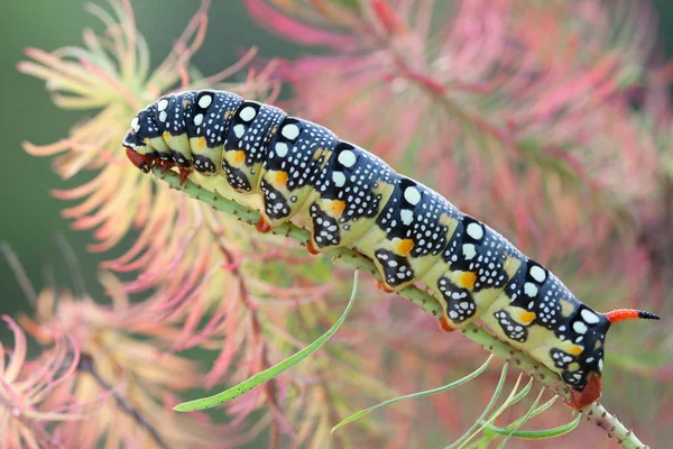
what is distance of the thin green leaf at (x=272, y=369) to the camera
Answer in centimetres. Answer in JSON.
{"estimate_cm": 15.9}

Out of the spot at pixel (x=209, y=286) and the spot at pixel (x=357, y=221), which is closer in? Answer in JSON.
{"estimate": "spot at pixel (x=357, y=221)"}

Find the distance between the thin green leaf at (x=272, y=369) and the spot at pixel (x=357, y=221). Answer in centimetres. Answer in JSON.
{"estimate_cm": 4.5}

